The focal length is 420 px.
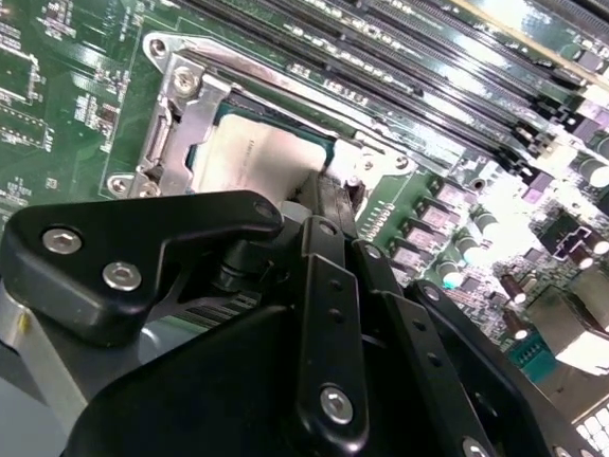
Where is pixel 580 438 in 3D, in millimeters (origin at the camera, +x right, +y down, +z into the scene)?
(59, 45, 91)

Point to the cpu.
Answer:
(260,162)

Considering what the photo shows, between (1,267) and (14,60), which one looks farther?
(14,60)

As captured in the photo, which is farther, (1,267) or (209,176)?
(209,176)

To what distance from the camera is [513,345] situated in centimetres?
20.9

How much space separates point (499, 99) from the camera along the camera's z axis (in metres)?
0.145

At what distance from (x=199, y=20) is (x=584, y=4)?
4.72 inches

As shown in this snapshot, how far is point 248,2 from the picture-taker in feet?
0.423

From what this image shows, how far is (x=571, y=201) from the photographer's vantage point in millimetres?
168

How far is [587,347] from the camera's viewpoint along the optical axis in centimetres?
16.8

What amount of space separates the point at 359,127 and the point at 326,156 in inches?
0.63

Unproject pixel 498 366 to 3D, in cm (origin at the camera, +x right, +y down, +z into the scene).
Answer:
(4.7, 3.4, 10.3)

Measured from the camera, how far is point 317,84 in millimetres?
143

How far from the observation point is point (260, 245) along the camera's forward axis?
11.0 centimetres

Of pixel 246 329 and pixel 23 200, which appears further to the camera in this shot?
pixel 23 200

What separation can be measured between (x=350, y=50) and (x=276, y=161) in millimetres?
44

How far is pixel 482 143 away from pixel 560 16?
0.044 meters

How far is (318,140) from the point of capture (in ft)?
0.492
